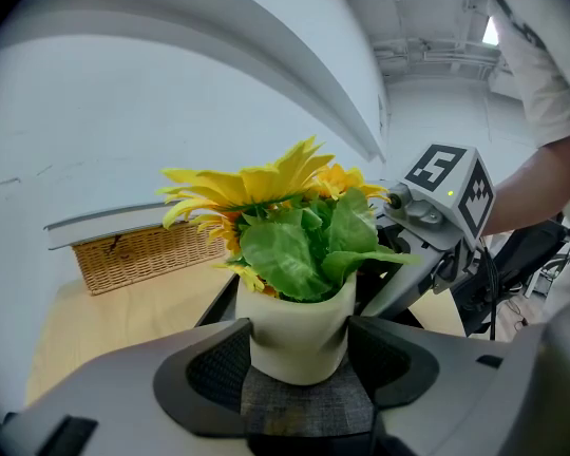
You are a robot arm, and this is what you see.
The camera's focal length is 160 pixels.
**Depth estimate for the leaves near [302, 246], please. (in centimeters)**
9.4

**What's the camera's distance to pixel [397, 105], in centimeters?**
207.0

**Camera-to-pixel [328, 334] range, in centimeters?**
8.0

